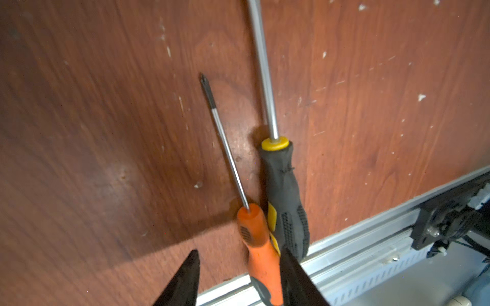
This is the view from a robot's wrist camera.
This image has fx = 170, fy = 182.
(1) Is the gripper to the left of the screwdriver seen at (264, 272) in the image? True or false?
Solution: true
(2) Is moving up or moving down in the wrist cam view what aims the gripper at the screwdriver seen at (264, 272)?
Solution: down
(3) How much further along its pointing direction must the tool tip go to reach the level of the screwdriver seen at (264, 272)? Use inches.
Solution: 0.3
